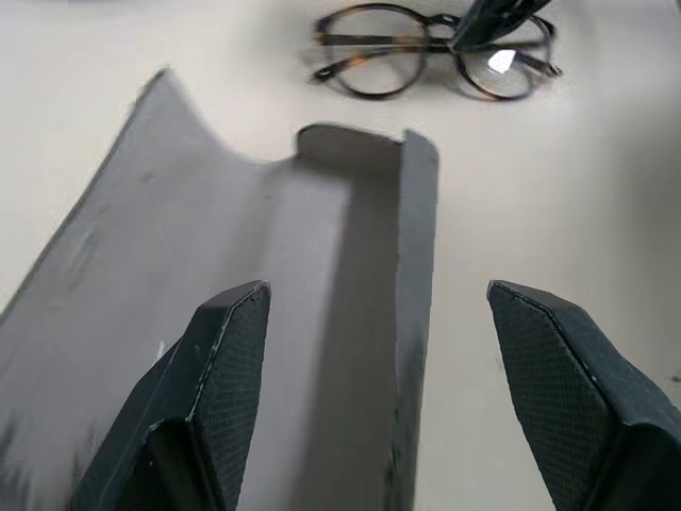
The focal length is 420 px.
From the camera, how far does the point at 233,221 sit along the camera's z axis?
176 mm

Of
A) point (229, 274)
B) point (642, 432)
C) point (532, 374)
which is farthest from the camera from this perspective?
point (229, 274)

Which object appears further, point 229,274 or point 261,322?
point 229,274

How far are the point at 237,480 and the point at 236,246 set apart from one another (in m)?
0.11

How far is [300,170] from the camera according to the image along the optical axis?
0.19 metres

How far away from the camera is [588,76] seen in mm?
231

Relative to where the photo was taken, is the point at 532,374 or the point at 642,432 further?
the point at 532,374

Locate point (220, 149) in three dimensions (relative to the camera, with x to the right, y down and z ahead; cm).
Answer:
(-5.5, -5.0, 19.4)

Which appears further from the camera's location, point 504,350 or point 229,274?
point 229,274

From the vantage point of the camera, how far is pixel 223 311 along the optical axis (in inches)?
2.98

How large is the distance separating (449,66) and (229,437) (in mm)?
223

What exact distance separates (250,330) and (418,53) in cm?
20.4

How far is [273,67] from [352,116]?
0.06m

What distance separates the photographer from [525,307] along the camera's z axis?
0.272 ft

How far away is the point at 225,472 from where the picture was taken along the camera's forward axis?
2.59 inches

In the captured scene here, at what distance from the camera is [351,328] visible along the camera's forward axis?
148 mm

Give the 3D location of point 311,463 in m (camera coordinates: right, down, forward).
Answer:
(-0.009, 0.062, 0.124)

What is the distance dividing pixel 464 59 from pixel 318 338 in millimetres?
178

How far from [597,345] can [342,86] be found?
188 millimetres

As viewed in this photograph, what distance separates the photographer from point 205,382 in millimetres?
63

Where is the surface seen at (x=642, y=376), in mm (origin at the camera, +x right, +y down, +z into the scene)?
(46, 18, 63)

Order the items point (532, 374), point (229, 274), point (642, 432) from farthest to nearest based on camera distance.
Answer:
point (229, 274)
point (532, 374)
point (642, 432)

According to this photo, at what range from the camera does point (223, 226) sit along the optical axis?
0.17 meters
